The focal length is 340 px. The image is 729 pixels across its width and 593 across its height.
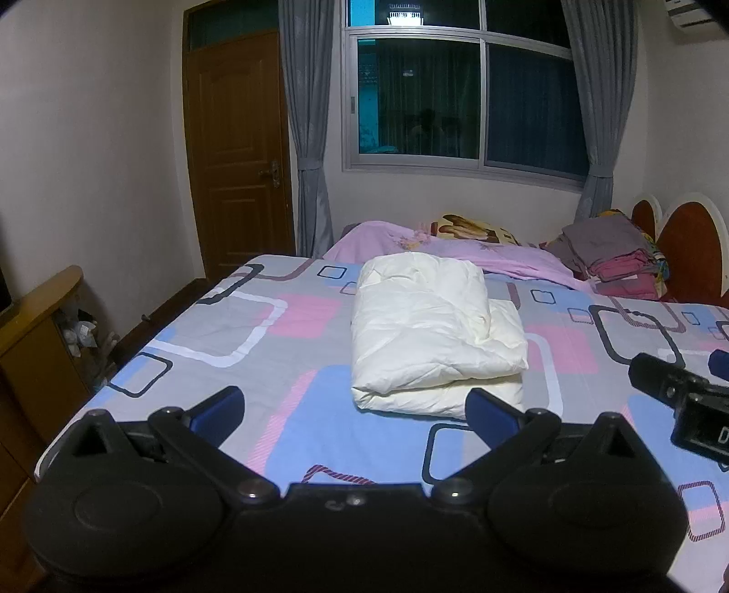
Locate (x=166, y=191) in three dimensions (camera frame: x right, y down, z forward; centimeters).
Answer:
(-139.8, -86.6, 212.6)

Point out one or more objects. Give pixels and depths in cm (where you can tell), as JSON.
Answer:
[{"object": "patterned bedsheet", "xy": [255, 347], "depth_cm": 60.7}, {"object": "headboard", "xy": [684, 247]}, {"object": "bed", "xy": [237, 329], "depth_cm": 65.3}, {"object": "folded cream garment", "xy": [433, 338], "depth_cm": 46.6}]

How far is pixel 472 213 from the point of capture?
79.01 inches

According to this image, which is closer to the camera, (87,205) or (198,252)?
(87,205)

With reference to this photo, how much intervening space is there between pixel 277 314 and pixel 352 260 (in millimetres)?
726

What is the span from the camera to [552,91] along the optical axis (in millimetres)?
1554

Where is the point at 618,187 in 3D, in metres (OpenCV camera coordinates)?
(1.748, -0.811, 1.649)

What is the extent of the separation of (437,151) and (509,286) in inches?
57.38

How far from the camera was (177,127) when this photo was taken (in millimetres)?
2015

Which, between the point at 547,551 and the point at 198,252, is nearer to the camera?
the point at 547,551

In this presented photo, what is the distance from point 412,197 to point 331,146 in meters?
0.61

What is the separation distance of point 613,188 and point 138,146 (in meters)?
3.18

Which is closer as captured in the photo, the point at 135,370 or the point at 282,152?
the point at 135,370

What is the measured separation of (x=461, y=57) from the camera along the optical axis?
5.256ft

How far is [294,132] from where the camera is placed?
1.84m

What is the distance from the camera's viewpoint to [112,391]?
472mm

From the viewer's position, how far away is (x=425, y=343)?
460 mm

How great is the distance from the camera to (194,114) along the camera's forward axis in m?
1.96
